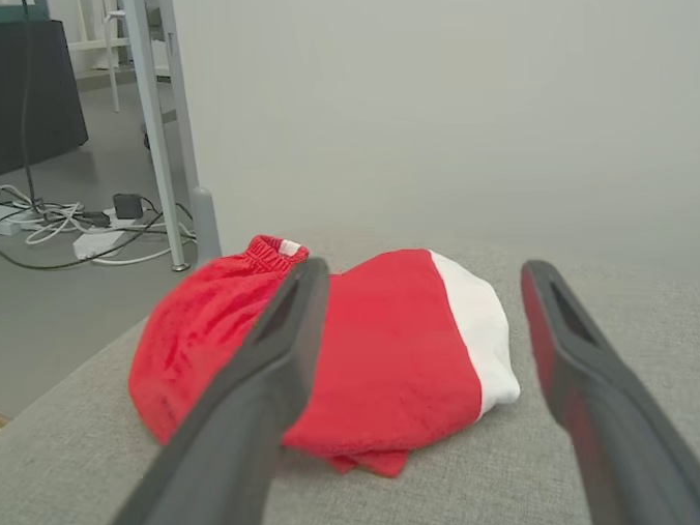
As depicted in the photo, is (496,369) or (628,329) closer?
(496,369)

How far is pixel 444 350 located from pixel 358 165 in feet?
1.926

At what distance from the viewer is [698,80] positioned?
1.852 feet

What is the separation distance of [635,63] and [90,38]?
3617 millimetres

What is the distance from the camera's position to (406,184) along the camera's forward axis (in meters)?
0.808

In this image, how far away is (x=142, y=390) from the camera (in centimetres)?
28.3

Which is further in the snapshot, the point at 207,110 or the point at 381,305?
the point at 207,110

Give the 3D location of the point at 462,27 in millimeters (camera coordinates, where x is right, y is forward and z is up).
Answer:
(151, 665, 319)

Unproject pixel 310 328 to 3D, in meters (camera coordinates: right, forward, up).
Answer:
(-0.006, 0.091, -0.011)

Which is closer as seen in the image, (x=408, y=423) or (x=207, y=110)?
(x=408, y=423)

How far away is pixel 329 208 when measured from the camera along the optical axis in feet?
2.928

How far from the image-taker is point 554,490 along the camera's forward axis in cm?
22.9

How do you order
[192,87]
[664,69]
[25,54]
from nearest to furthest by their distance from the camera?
[664,69], [192,87], [25,54]

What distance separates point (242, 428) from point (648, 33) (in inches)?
27.51

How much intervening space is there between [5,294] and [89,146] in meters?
1.100

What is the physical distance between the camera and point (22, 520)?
0.251 m

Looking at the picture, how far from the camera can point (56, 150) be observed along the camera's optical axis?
2.025 m

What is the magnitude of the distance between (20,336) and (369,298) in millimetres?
990

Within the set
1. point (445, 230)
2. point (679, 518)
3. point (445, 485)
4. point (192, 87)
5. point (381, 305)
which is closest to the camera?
point (679, 518)

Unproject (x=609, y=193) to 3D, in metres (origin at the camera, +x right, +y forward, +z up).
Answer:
(0.368, 0.673, 0.098)

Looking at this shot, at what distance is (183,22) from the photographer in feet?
2.786

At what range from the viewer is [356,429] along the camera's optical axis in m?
0.241

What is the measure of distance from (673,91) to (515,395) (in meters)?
0.542
